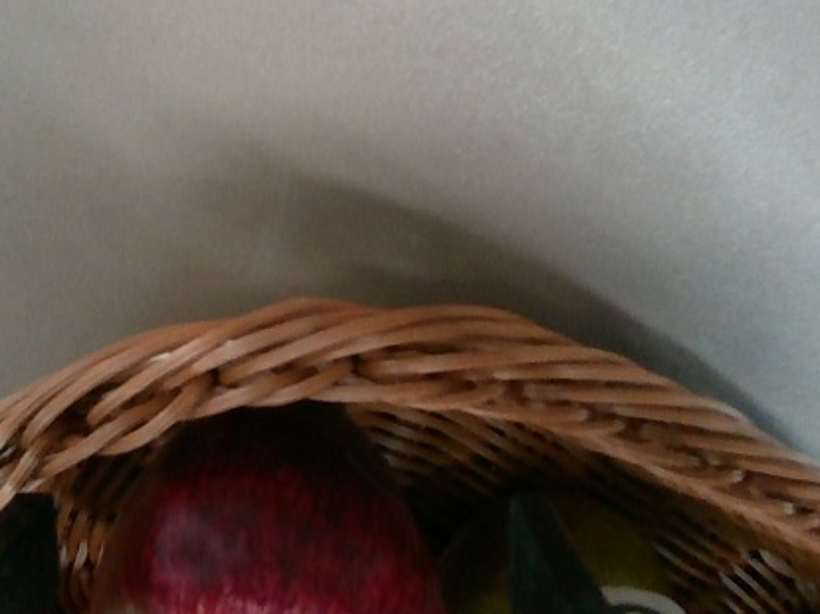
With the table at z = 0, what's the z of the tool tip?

Roughly 5.5 cm

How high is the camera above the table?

Roughly 18.3 cm

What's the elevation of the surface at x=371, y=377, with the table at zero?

Roughly 6.4 cm

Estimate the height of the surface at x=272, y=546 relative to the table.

Roughly 7.8 cm

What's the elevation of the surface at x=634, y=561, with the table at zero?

Roughly 3.6 cm

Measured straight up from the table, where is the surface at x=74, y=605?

Roughly 2.3 cm

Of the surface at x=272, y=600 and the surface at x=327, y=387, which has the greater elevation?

The surface at x=272, y=600

